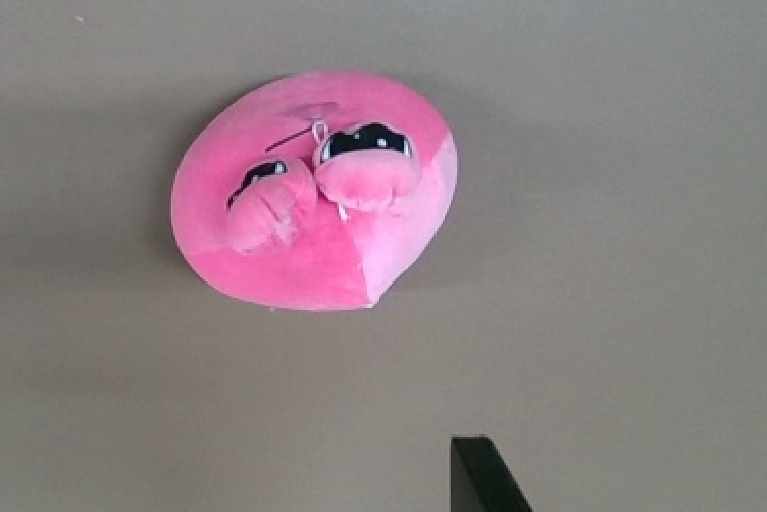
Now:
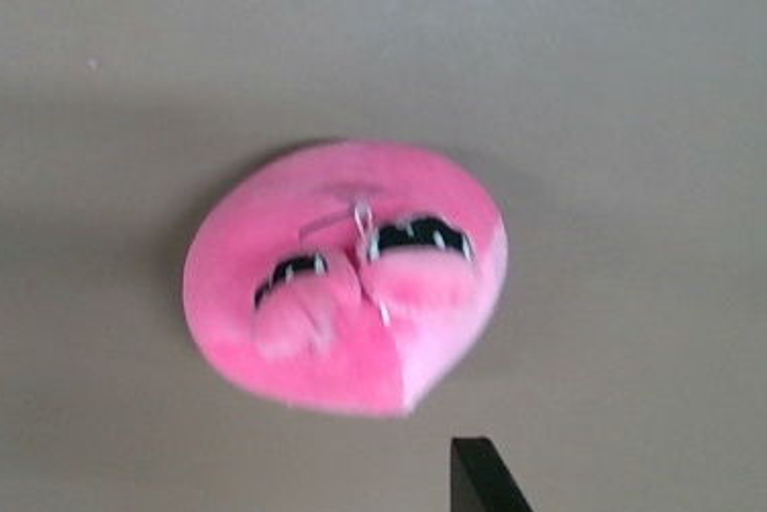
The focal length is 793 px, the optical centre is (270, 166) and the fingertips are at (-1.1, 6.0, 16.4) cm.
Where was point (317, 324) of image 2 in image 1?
[278, 215]
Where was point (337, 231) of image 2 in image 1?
[297, 144]
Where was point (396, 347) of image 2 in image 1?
[355, 243]
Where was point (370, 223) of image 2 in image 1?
[325, 134]
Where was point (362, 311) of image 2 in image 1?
[318, 206]
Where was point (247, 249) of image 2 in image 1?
[222, 168]
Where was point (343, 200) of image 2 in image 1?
[303, 119]
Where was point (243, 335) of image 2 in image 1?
[220, 239]
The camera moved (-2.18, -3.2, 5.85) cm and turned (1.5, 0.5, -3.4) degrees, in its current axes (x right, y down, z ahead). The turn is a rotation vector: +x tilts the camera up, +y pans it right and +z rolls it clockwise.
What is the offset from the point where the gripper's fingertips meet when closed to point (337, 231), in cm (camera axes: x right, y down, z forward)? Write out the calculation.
Match in image 1: (297, 144)
Lens distortion: small
With the camera's turn undone = (297, 144) rotated by (-1.5, -0.5, 3.4) degrees = (291, 166)
Disparity in y = 166 - 231 = -65 px
Pixels from centre = 166 - 166 = 0 px
Depth = (focal length * move down - pixels from centre * move ahead) / disparity = (793 * (-3.2) - 0 * 5.85) / (-65) = (-2537.6 - 0) / (-65) = -2537.6 / (-65) = 39.0 cm
Right of the camera = (x - centre x) * depth / focal length = (337 - 270) * 39.0 / 793 = 3.3 cm
Down from the camera = (y - centre y) * depth / focal length = (231 - 166) * 39.0 / 793 = 3.2 cm
From the fingertips = (right, down, depth) - fingertips = (3.3, 3.2, 39.0) - (-1.1, 6.0, 16.4) = (4.4, -2.8, 22.6) cm
Between the fingers? no
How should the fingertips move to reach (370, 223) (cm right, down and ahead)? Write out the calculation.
Match in image 1: (325, 134)
Lens distortion: small
With the camera's turn undone = (325, 134) rotated by (-1.5, -0.5, 3.4) degrees = (319, 158)
Disparity in y = 158 - 223 = -65 px
Pixels from centre = 158 - 166 = -8 px
Depth = (focal length * move down - pixels from centre * move ahead) / disparity = (793 * (-3.2) - (-8) * 5.85) / (-65) = (-2537.6 - (-46.8)) / (-65) = -2490.8 / (-65) = 38.3 cm
Right of the camera = (x - centre x) * depth / focal length = (370 - 270) * 38.3 / 793 = 4.8 cm
Down from the camera = (y - centre y) * depth / focal length = (223 - 166) * 38.3 / 793 = 2.8 cm
From the fingertips = (right, down, depth) - fingertips = (4.8, 2.8, 38.3) - (-1.1, 6.0, 16.4) = (5.9, -3.2, 21.9) cm
Between the fingers? no
